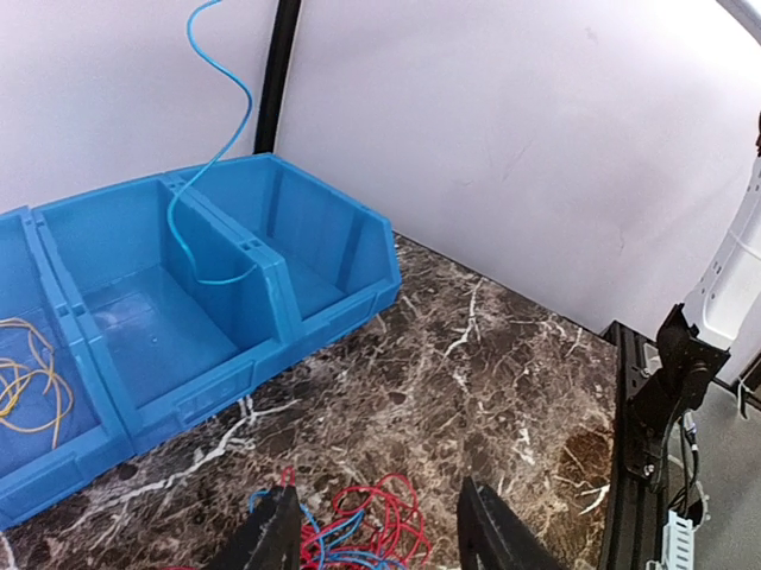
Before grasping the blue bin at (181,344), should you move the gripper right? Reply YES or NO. NO
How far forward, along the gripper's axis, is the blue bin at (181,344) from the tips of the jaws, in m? 0.240 m along the approach axis.
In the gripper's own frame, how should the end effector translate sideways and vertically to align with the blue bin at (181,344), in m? It's 0.184 m left and 0.108 m down.
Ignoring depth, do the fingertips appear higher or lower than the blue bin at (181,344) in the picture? The fingertips are lower in the picture.
